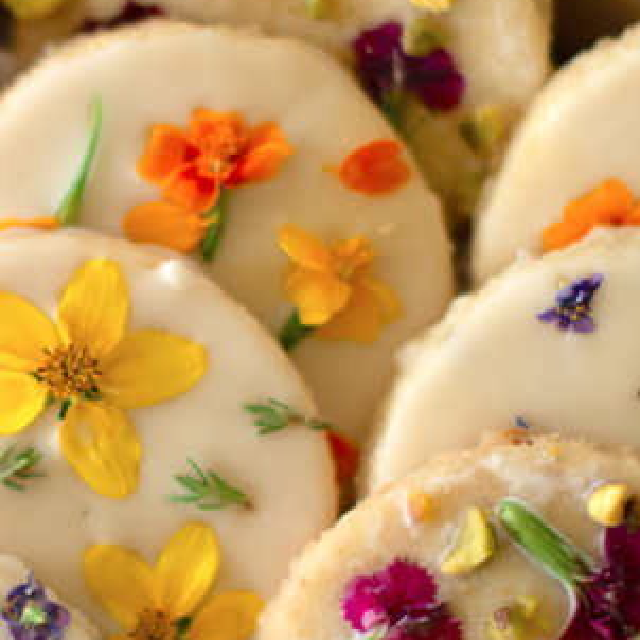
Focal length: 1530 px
How far is the yellow cosmos flower near (170, 619) from me, looking through this camera, in millimeters? Answer: 185 mm
How far is the yellow flower petal near (102, 448) from me, looking through this camera, in millimeters? Answer: 181 mm
How far is the orange flower near (210, 157) from me, looking through this camera, in millimeters? Answer: 189 mm
Give an estimate of the overall length of the yellow flower petal near (102, 448). Give it in millimeters. Answer: 12 mm
